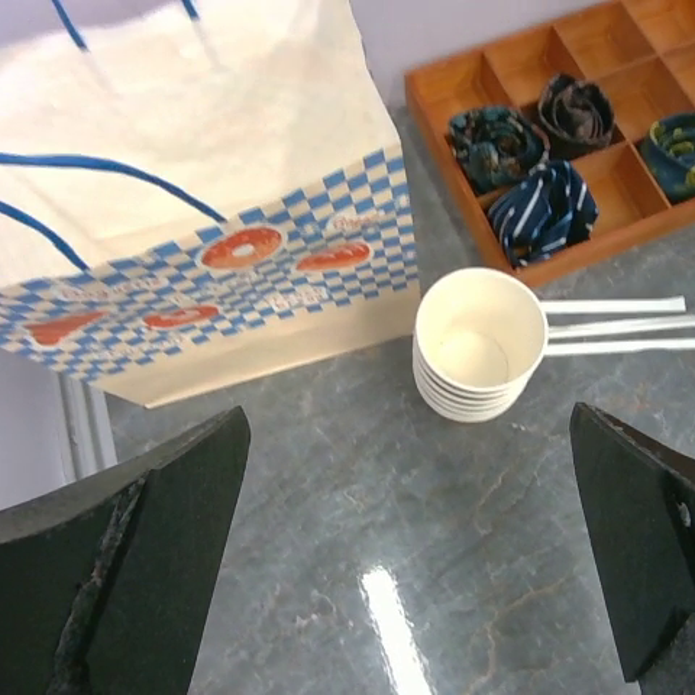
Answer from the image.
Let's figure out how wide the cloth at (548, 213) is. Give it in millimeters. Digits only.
94
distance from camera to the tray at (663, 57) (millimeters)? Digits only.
599
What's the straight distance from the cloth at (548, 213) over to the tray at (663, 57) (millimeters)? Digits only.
250
